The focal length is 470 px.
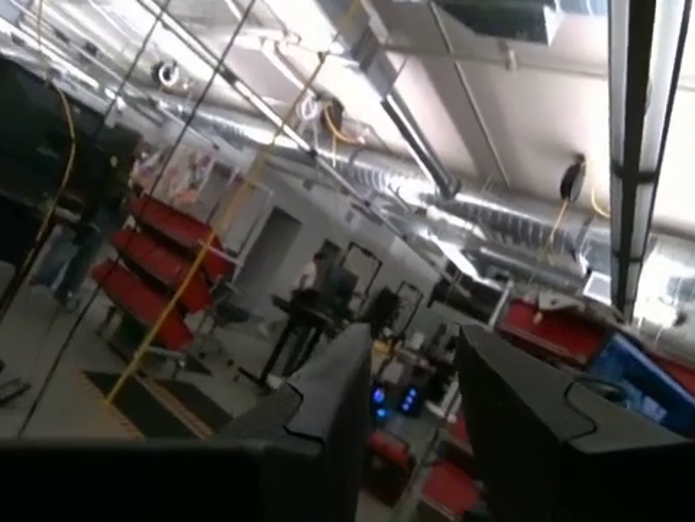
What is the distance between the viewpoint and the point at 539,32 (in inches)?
79.50

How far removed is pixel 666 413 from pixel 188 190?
12.024ft

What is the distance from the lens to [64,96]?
240.5 centimetres

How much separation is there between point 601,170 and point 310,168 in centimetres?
274.9

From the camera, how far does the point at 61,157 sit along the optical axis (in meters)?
2.43

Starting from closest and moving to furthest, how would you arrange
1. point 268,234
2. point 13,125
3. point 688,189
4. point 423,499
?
point 13,125
point 423,499
point 688,189
point 268,234

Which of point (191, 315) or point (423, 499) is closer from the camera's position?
point (423, 499)

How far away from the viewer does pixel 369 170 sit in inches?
191.84

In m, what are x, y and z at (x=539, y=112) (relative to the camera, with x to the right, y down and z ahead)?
(1.376, -1.064, 3.281)

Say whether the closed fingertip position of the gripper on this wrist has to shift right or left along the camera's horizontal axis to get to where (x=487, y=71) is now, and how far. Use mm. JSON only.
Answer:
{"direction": "right", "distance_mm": 946}

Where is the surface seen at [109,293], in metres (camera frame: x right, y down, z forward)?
(-2.016, 0.278, 4.085)

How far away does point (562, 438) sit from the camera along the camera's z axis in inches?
2.32

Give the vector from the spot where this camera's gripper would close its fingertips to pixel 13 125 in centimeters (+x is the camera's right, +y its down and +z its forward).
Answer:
(-160.5, -66.6, 221.1)

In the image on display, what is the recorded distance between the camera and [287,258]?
4.89 metres

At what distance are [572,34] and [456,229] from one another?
2618 mm

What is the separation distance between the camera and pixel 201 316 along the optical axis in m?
3.99

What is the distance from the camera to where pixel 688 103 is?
8.172ft

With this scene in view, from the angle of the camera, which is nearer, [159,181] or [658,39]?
[658,39]

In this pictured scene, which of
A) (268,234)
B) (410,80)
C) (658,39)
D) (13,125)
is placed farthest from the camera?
(268,234)

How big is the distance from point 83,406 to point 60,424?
0.976 ft

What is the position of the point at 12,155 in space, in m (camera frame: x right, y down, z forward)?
(-1.607, -0.504, 2.336)

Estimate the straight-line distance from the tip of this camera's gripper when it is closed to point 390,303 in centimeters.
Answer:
482.7

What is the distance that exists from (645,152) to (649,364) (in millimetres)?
1012

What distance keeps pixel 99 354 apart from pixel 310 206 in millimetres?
2354

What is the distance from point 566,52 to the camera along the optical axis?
2678 mm

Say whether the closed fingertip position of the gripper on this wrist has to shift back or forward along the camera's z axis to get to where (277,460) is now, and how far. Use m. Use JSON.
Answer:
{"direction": "back", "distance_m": 0.067}

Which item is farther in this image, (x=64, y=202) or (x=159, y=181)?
(x=159, y=181)
